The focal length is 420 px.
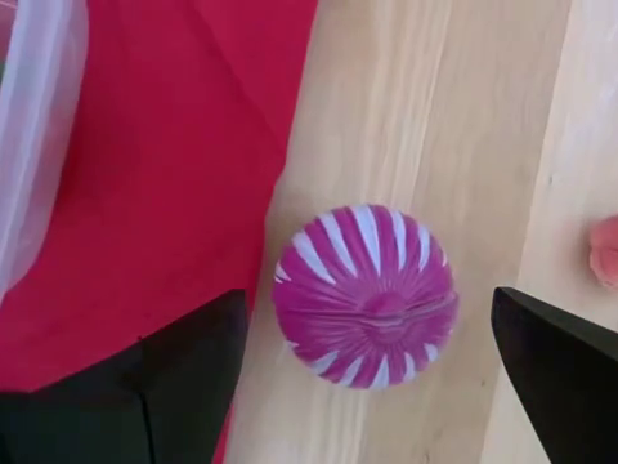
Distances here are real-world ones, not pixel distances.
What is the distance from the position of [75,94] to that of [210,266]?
6.5cm

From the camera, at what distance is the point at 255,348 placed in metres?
0.145

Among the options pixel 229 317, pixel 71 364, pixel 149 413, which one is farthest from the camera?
pixel 71 364

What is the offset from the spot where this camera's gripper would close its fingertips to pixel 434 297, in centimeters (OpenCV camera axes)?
(1.8, -0.2, 0.3)

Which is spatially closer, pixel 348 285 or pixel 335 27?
pixel 348 285

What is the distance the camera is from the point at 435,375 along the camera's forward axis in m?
0.152

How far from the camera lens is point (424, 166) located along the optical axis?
15.2 cm

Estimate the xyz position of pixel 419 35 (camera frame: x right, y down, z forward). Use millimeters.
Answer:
(41, -72, 152)

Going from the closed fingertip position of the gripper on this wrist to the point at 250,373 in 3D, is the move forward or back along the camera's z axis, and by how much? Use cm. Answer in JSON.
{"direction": "forward", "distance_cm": 3.7}

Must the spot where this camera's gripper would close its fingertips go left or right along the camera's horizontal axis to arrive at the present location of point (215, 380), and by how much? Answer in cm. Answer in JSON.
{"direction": "left", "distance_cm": 3.5}

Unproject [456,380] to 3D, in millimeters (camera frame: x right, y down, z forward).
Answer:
(55, 56, 153)

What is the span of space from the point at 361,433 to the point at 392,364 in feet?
0.175

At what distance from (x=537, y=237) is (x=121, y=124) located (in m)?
0.154

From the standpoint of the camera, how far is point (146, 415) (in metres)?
0.060

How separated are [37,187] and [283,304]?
72mm

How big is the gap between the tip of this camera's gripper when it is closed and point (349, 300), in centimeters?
0.5

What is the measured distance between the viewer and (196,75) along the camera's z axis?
13.7cm

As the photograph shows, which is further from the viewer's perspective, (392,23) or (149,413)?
(392,23)

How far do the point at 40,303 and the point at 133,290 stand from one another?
0.027m

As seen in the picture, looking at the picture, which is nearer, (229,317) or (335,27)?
(229,317)

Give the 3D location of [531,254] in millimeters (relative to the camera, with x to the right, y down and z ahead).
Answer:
(86, 9, 156)

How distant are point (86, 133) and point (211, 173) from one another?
0.131 ft

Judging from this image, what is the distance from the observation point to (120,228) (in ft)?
0.439

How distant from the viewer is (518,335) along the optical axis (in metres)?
0.090

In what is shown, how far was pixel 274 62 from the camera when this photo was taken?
139 millimetres

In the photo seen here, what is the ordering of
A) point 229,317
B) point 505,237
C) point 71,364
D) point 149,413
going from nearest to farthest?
point 149,413 → point 229,317 → point 71,364 → point 505,237

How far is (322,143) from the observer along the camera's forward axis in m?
0.148
